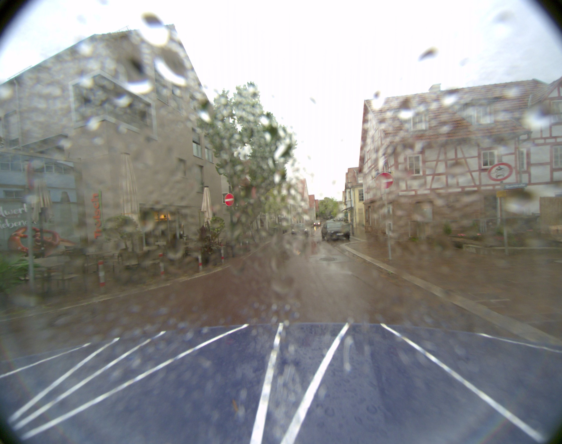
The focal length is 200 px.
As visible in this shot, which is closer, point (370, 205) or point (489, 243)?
point (489, 243)

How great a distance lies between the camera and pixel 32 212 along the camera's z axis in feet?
26.5

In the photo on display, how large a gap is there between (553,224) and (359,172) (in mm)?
12596

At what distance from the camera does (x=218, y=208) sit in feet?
60.8

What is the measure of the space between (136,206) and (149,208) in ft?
16.4

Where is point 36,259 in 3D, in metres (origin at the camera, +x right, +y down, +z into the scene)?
(-9.89, 1.42, 7.96)

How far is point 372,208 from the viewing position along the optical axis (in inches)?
680

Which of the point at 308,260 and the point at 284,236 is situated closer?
the point at 308,260

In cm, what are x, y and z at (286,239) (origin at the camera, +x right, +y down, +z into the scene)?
(44, 144, 1914)

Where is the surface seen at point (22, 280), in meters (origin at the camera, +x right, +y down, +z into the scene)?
(-5.54, 1.20, 4.20)

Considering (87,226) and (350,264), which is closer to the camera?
(350,264)

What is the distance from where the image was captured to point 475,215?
11.2m

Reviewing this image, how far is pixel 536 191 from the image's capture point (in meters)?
11.9

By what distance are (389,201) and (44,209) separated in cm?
1753

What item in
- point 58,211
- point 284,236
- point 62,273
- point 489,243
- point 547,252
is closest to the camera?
point 62,273

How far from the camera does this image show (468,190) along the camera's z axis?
11244 mm

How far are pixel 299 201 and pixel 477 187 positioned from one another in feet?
140

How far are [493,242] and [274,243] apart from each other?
12226 mm

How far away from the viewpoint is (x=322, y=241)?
15.4 meters

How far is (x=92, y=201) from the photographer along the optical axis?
10398 mm

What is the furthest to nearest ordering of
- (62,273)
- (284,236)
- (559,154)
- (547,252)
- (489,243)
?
(284,236) → (559,154) → (489,243) → (547,252) → (62,273)

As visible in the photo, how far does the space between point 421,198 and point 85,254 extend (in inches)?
698

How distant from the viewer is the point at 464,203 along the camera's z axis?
1124 centimetres
